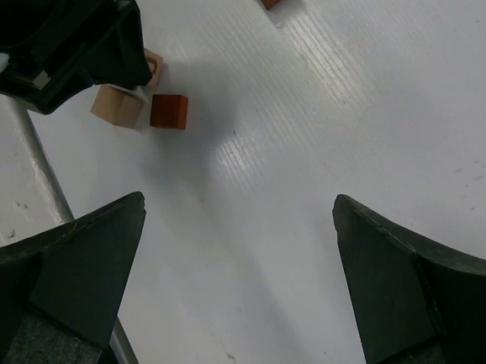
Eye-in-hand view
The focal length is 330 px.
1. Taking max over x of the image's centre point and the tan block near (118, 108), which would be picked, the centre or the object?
the centre
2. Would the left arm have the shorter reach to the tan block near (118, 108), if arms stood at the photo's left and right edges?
yes
